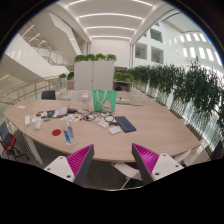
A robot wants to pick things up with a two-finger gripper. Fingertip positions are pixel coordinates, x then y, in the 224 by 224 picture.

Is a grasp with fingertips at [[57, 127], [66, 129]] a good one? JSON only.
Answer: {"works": false, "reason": "misses"}

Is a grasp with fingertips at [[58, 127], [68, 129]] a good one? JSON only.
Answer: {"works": false, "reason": "misses"}

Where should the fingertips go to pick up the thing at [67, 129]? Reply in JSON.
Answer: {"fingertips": [[60, 122], [70, 123]]}

